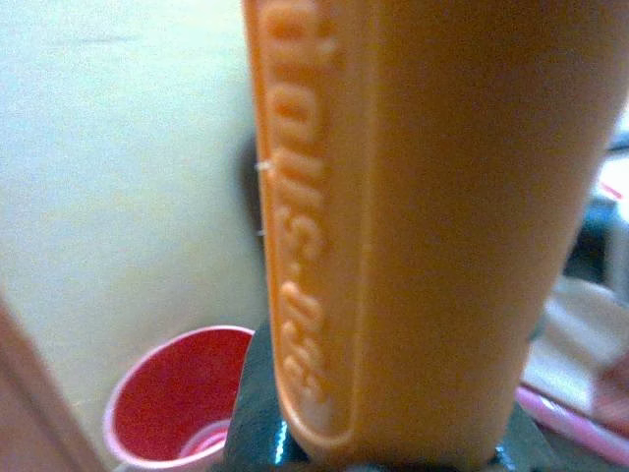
depth reading for the spot at x=602, y=41 (cm) = 3.9
the spot at x=497, y=453 distance from the spot at x=576, y=84 (cm) = 5.4
camera-to-spot at x=305, y=408 distance (cm) = 6.6
the spot at x=363, y=450 depth from viewpoint (cm) = 6.4
